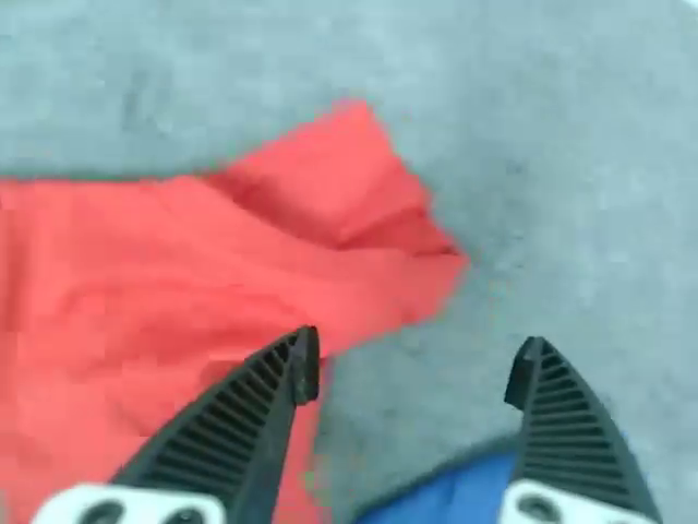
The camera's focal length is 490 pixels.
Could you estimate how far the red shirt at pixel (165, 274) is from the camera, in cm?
24.2 centimetres
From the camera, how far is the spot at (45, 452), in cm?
23.0 centimetres
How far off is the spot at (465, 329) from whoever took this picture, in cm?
28.6 centimetres
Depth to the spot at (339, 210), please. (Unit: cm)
26.3 centimetres
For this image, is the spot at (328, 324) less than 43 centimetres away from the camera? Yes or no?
yes
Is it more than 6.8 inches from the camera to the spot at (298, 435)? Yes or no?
yes
